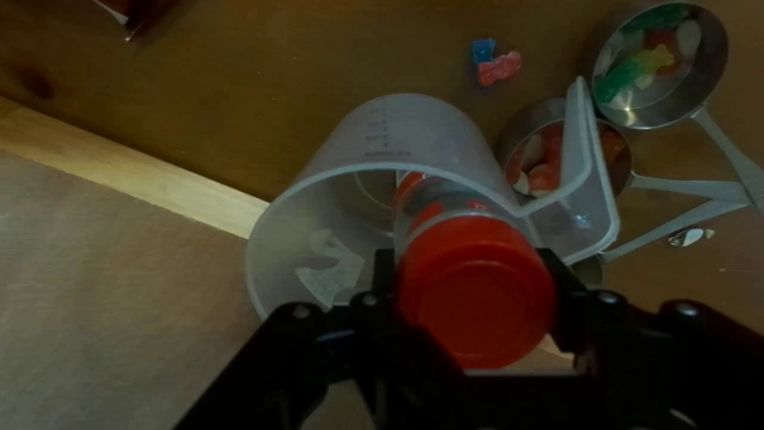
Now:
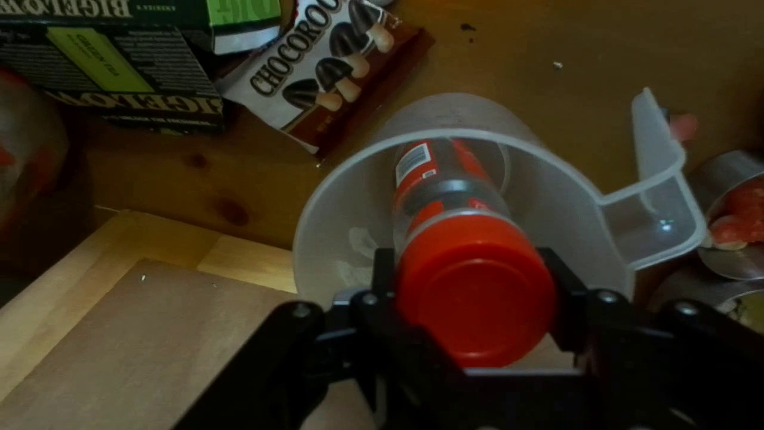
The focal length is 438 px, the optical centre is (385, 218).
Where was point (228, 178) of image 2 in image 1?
[26, 39]
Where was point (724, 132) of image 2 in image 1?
[550, 77]
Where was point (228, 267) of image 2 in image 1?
[16, 141]
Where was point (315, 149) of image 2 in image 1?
[124, 19]
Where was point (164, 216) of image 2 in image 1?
out of view
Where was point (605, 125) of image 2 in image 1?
[439, 48]
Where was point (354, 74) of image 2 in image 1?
out of view
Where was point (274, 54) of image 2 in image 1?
out of view
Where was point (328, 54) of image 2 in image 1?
out of view
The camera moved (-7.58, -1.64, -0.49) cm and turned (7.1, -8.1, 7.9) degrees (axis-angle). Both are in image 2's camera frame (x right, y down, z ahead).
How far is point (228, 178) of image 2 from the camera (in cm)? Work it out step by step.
Same point in image 1: (26, 39)
Lens distortion: small
Without the rotation = (26, 39) rotated by (-7.1, 8.1, -7.9) degrees = (114, 153)
Parallax in x = 114 − 228 = -114 px
Pixels from centre = 114 − 385 = -271 px
Depth = (focal length × move right − pixels from centre × move ahead) / parallax = (438 × (-7.58) − (-271) × (-0.49)) / (-114) = (-3320.04 − 132.79) / (-114) = -3452.83 / (-114) = 30.3 cm
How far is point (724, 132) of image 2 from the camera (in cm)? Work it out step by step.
Same point in image 1: (550, 77)
Lens distortion: small
Without the rotation = (550, 77) rotated by (-7.1, 8.1, -7.9) degrees = (599, 102)
Parallax in x = 599 − 724 = -125 px
Pixels from centre = 599 − 385 = 214 px
Depth = (focal length × move right − pixels from centre × move ahead) / parallax = (438 × (-7.58) − 214 × (-0.49)) / (-125) = (-3320.04 − (-104.86)) / (-125) = -3215.18 / (-125) = 25.7 cm
